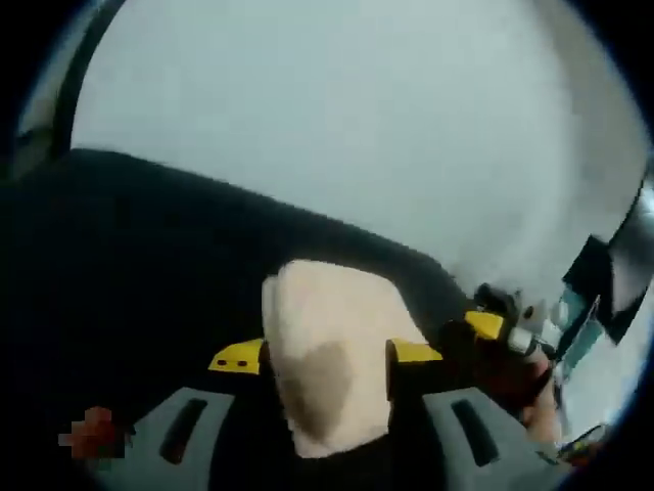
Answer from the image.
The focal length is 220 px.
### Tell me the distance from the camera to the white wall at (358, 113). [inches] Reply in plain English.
14.9 inches or so.

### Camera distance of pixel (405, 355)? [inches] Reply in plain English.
About 3.5 inches.

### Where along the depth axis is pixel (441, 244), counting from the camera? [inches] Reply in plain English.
It's 27.8 inches away.

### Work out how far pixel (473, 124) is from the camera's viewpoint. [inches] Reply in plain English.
Looks like 17.0 inches.

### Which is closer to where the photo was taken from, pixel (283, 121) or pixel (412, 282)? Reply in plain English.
Pixel (283, 121) is closest.

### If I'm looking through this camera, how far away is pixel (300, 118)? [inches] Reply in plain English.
Close to 14.1 inches.

